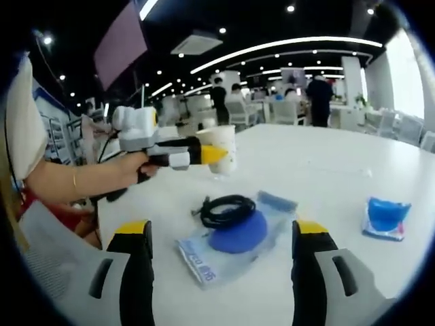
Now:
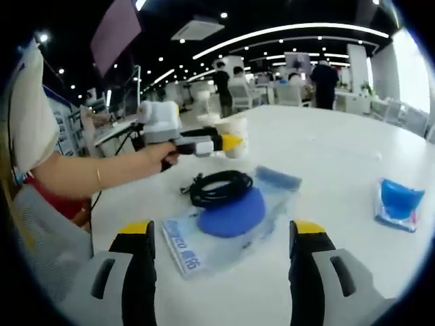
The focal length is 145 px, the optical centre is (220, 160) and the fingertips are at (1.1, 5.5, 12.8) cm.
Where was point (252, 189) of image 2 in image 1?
[255, 211]
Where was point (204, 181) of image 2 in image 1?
[212, 204]
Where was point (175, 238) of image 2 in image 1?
[192, 255]
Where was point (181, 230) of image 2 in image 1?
[195, 248]
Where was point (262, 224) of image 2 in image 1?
[265, 242]
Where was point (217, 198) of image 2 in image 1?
[225, 220]
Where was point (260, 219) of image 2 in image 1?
[263, 237]
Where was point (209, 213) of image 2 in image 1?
[219, 233]
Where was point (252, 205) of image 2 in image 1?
[256, 225]
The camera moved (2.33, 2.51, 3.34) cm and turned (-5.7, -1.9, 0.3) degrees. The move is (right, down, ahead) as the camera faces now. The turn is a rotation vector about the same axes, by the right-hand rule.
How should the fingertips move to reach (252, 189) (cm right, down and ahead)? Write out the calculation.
Match in image 1: (255, 211)
Lens distortion: small
With the camera's turn undone = (255, 211) rotated by (5.7, 1.9, -0.3) degrees = (259, 195)
Parallax in x = 259 - 252 = 7 px, too small to triangulate
Depth by eye ~ 23.5 cm
Right of the camera ~ 5.3 cm
Down from the camera ~ 4.9 cm
From the fingertips = (right, down, depth) - fingertips = (5.3, 4.9, 23.5) - (1.1, 5.5, 12.8) = (4.2, -0.6, 10.7) cm
Is that point where the fingertips would close? no
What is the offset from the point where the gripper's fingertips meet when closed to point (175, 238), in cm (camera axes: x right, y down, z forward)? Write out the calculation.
Match in image 1: (192, 255)
Lens distortion: significant, but it mostly cancels in the depth
With the camera's turn undone = (192, 255) rotated by (5.7, 1.9, -0.3) degrees = (199, 235)
Parallax in x = 199 - 175 = 24 px
Pixels from centre = 199 - 220 = -21 px
Depth = (focal length * move right - pixels from centre * move ahead) / parallax = (145 * 2.33 - (-21) * 3.34) / 24 = (337.85 - (-70.14)) / 24 = 407.99 / 24 = 17.0 cm
Right of the camera ~ -6.2 cm
Down from the camera ~ 10.7 cm
From the fingertips = (right, down, depth) - fingertips = (-6.2, 10.7, 17.0) - (1.1, 5.5, 12.8) = (-7.3, 5.2, 4.2) cm
Is that point where the fingertips would close? no
